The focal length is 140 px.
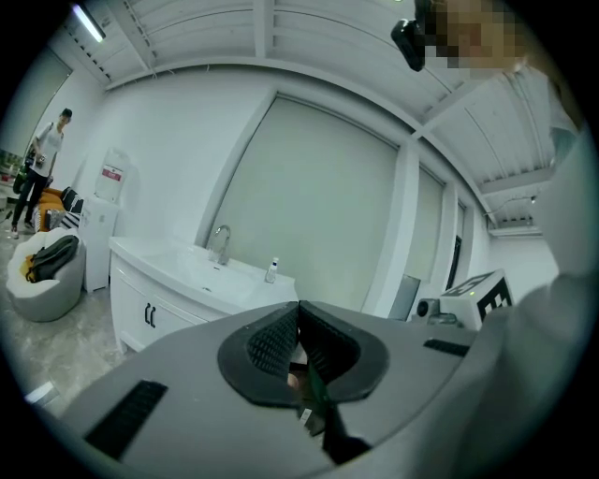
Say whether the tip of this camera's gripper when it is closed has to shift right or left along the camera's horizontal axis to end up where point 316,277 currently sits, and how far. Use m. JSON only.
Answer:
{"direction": "right", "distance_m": 0.158}

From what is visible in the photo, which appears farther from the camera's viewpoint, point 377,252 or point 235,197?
point 377,252

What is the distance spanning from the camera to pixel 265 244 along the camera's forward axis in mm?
1111

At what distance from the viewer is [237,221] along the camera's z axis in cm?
108.5

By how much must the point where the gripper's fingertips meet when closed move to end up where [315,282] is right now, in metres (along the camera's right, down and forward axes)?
(0.151, 0.336, 1.049)

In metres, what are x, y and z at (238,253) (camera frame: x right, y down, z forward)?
(-0.473, 0.134, 1.078)

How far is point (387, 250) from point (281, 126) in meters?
1.566

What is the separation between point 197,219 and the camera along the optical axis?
89.2 centimetres

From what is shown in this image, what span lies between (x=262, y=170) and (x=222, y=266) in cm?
83.2

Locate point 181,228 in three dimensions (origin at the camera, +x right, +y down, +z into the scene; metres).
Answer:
(-0.859, -0.057, 0.872)

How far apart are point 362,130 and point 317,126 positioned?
21.52 inches

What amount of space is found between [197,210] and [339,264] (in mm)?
1211

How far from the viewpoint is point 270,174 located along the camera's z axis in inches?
44.69

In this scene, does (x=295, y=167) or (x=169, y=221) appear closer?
(x=169, y=221)

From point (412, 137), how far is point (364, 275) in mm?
1709

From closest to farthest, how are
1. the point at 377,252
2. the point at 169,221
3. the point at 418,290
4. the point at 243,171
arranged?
the point at 169,221 < the point at 243,171 < the point at 377,252 < the point at 418,290

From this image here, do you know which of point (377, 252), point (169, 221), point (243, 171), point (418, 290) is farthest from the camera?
point (418, 290)

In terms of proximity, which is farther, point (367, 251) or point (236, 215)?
point (367, 251)

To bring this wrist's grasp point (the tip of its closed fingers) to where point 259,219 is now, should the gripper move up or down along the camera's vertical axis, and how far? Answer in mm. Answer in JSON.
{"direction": "up", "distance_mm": 191}

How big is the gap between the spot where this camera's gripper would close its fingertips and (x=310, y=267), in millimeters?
1071

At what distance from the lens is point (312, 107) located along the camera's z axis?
1.211 meters

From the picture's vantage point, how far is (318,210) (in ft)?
3.880

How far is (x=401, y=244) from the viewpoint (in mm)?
1124

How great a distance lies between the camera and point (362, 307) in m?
1.216

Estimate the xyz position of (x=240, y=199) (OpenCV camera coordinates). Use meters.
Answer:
(-0.469, -0.302, 1.094)

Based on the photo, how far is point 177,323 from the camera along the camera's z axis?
1.429 feet

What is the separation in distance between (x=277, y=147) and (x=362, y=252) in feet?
4.069
